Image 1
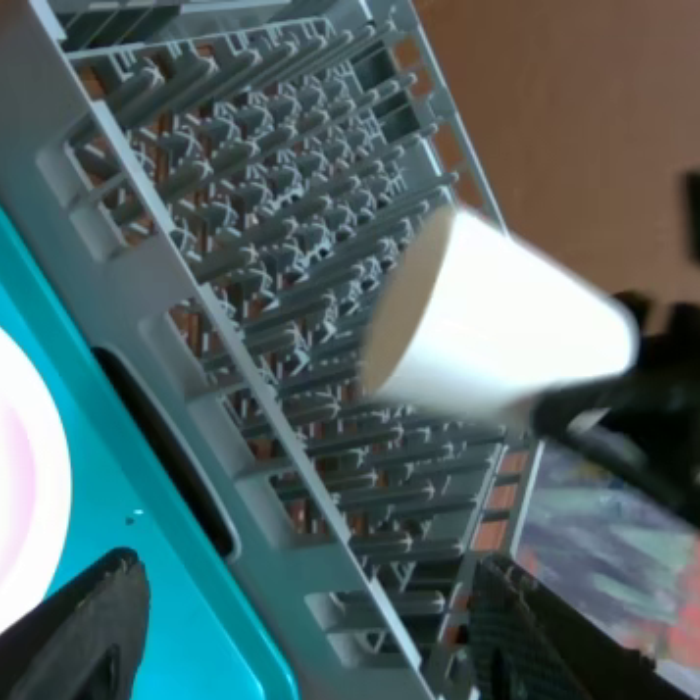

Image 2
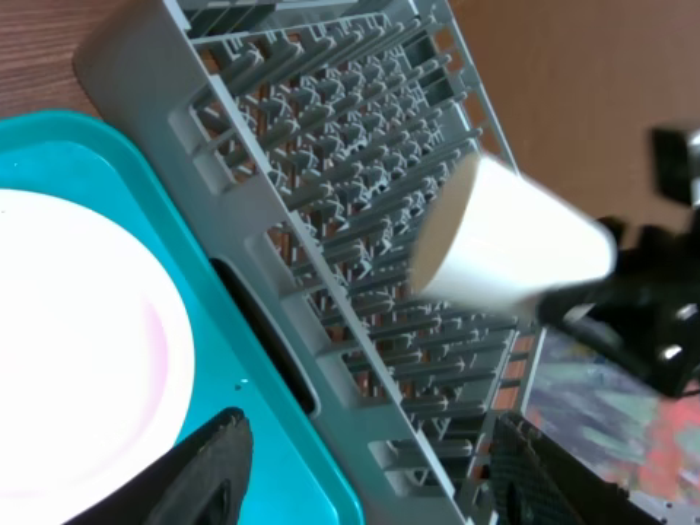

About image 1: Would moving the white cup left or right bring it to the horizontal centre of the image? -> Left
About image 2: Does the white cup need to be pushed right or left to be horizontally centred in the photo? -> Left
